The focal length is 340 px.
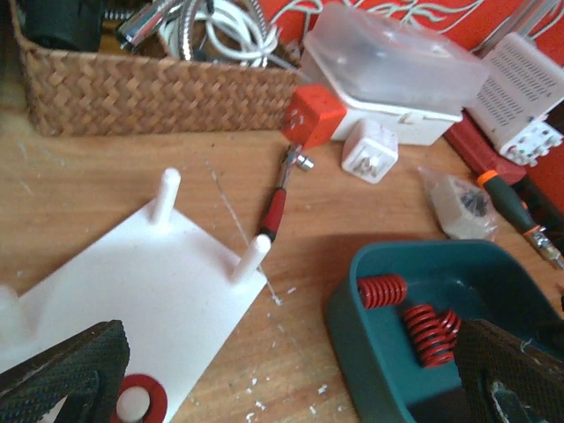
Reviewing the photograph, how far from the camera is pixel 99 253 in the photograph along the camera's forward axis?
0.808 feet

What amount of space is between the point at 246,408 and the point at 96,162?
245 millimetres

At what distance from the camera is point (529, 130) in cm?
56.9

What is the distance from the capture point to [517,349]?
0.232ft

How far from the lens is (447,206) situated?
0.461 m

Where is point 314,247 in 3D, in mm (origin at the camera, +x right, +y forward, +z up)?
(27, 356, -32)

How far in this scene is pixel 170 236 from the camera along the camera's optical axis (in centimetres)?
27.9

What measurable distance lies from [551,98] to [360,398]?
1.849ft

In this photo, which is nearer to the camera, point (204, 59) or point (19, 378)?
point (19, 378)

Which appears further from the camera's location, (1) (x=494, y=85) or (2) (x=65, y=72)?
(1) (x=494, y=85)

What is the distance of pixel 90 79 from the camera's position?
0.276 m

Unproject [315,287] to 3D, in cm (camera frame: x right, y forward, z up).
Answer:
(2.6, 32.7, -6.8)

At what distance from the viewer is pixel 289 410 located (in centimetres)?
24.9

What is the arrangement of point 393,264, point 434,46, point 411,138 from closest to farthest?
point 393,264, point 434,46, point 411,138

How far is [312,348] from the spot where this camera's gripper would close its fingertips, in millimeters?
207

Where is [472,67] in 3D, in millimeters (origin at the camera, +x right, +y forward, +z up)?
(269, 495, 216)

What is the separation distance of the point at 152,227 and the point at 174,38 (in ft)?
0.610

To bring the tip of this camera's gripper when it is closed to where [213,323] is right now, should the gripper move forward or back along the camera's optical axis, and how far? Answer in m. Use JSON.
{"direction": "forward", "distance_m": 0.155}

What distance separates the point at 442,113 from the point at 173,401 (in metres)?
0.529

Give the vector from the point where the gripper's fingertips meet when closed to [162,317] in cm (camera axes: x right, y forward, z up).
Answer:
(-8.8, 14.2, -3.7)

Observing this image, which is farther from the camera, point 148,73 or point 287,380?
point 148,73

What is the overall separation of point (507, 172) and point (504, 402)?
62.8 centimetres

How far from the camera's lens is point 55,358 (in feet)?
0.227

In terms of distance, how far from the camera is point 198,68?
0.315 metres

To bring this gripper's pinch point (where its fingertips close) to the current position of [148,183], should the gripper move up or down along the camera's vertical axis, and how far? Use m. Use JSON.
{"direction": "up", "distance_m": 0.064}

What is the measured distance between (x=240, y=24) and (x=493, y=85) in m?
0.505

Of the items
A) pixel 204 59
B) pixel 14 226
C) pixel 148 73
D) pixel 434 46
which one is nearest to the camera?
pixel 14 226
